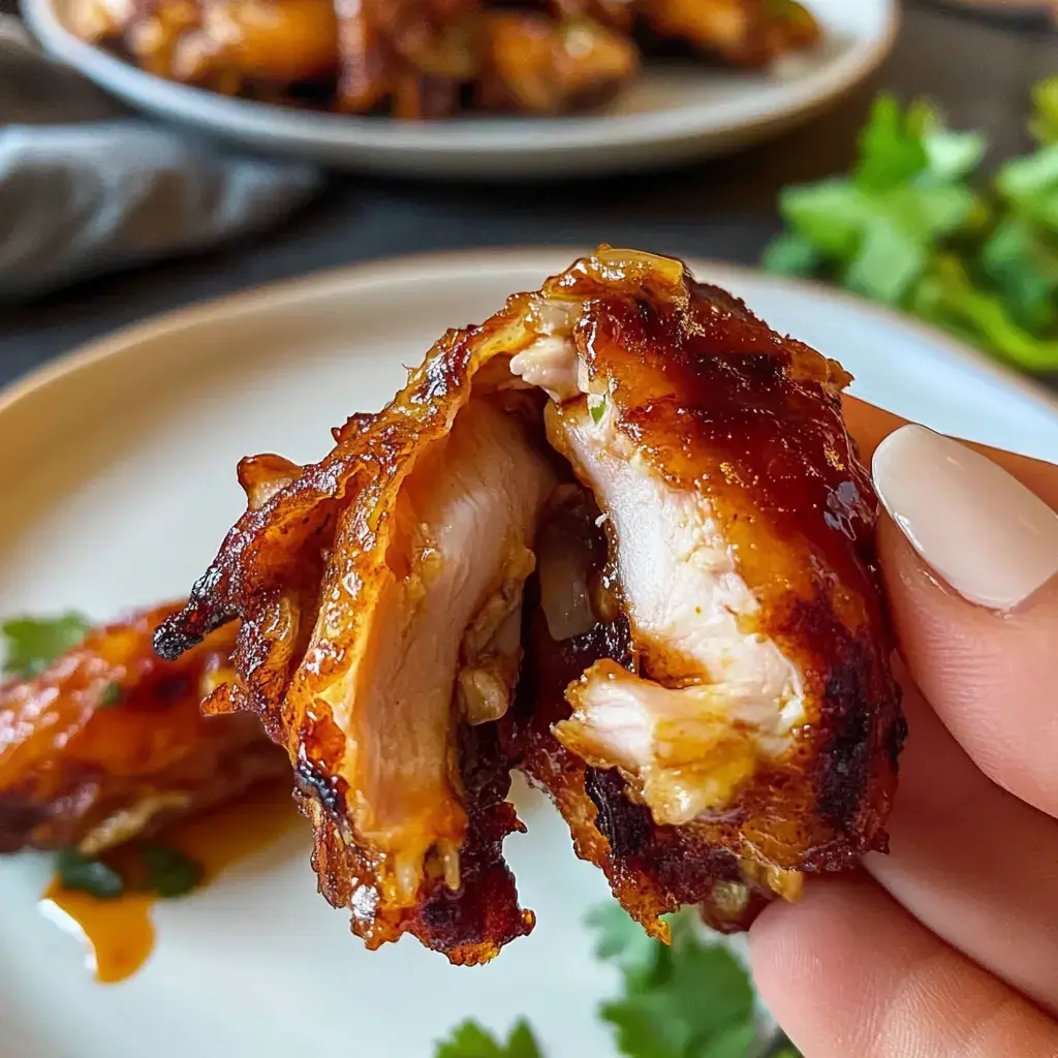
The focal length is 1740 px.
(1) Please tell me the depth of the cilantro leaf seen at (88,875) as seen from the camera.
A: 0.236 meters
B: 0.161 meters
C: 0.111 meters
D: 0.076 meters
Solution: A: 0.236 meters
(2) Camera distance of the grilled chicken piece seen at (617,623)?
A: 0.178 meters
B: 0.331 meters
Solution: A: 0.178 meters
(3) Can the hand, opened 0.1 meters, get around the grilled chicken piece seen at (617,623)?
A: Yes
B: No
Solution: A: Yes
